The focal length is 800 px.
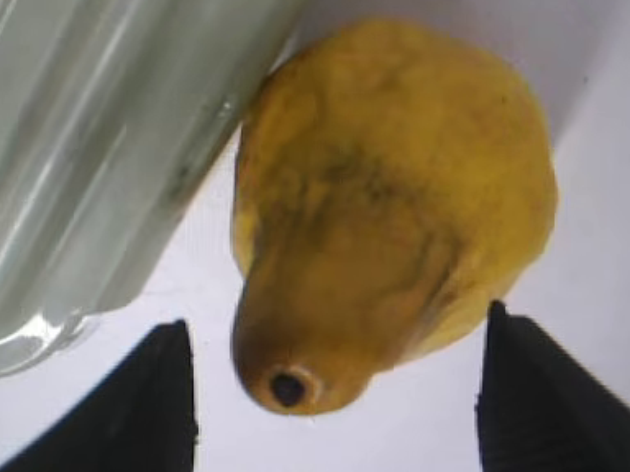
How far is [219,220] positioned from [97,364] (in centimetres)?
5.6

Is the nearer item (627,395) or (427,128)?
(427,128)

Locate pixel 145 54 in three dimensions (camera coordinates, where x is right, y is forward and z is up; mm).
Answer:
(-29, 140, 32)

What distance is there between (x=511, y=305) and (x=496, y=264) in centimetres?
6.9

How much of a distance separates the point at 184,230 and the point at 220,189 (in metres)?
0.01

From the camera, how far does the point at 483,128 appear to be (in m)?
0.15

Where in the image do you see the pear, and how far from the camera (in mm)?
(391, 220), 137 mm

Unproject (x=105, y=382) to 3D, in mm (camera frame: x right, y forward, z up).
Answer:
(-25, 97, -17)

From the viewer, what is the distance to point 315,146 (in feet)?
0.48

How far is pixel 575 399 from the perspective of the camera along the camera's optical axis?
0.09 metres

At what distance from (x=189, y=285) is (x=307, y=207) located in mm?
87

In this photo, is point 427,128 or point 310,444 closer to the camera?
point 427,128

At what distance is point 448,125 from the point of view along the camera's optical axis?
0.15 meters

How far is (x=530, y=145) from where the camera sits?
153mm

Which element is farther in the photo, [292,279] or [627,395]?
[627,395]

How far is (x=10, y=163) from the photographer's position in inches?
5.82

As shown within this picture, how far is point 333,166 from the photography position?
143 millimetres

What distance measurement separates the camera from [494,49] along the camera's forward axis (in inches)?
7.50
